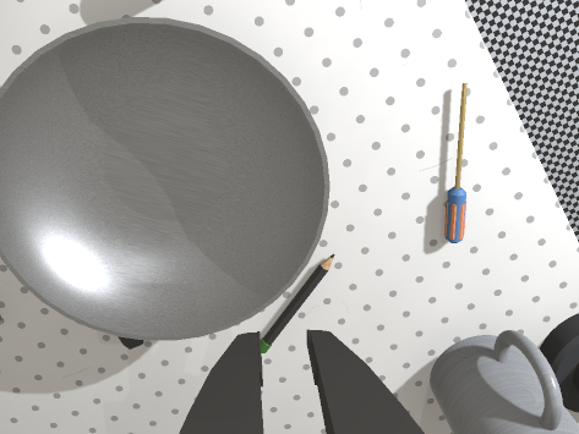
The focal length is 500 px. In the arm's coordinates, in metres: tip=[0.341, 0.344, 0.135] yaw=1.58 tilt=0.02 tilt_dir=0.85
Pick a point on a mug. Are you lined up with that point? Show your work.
Mug: at (502, 395)
Spot straight below the gripper: (251, 128)
Offset right in the picture ≈ 0.165 m
Offset up in the picture ≈ -0.183 m
Picture right, in the arm's axes = (cos(yaw), sin(yaw)) = (cos(1.58), sin(1.58)) = (-0.009, 1.000)
Picture up, in the arm's axes = (-sin(yaw), cos(yaw)) = (-1.000, -0.009)
Move = offset right * picture right + offset up * picture up = 0.165 * (-0.009, 1.000) + (-0.183) * (-1.000, -0.009) = (0.182, 0.167) m
Goal = tip + move = (0.341, 0.344) + (0.182, 0.167) = (0.523, 0.511) m
Distance to move = sqrt(0.182^2 + 0.167^2) = 0.247 m
Lined up (within 0.02 m)? 0.247 >= 0.02, so no
